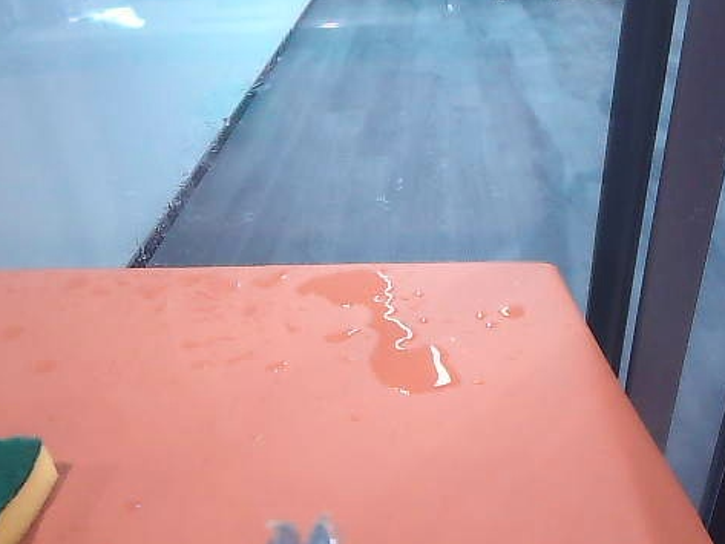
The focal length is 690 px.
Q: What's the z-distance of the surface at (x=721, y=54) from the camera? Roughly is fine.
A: Estimated at 371 mm.
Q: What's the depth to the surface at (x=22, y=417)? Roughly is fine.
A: The depth is 398 mm.
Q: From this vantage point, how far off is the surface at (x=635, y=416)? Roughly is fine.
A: Somewhere near 369 mm.
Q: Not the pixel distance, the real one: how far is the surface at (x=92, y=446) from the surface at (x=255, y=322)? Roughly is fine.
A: Approximately 126 mm.
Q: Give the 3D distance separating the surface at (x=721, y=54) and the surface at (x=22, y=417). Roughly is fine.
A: Around 432 mm.
